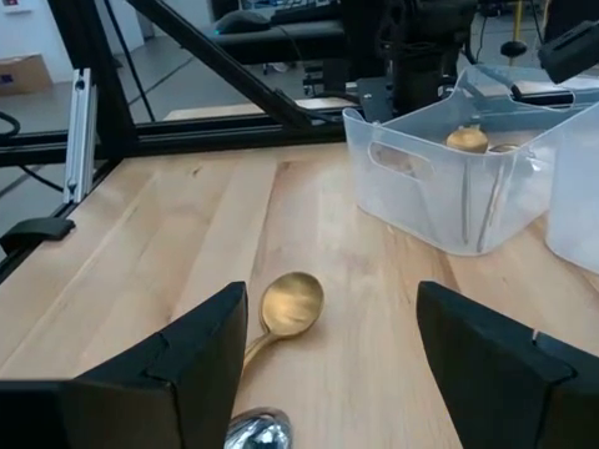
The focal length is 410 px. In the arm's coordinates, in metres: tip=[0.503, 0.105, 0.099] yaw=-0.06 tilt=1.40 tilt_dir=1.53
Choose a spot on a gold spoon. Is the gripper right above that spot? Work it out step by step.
Gold spoon: at (290, 303)
Where the gripper would land: below the image
Gap right in the image ≈ -0.025 m
Gap up in the image ≈ 0.093 m
Image right, in the arm's axes = (cos(yaw), sin(yaw)) = (cos(-0.06), sin(-0.06)) = (0.998, -0.060)
Image up, in the arm's axes = (-sin(yaw), cos(yaw)) = (0.060, 0.998)
Move = gap right × image right + gap up × image up = -0.025 × (0.998, -0.060) + 0.093 × (0.060, 0.998) = (-0.019, 0.094) m
New position = tip + move = (0.503, 0.105) + (-0.019, 0.094) = (0.484, 0.199) m
Distance to move = √((-0.019)² + 0.094²) = 0.096 m
Lined up (within 0.02 m)? 0.096 ≥ 0.02, so no
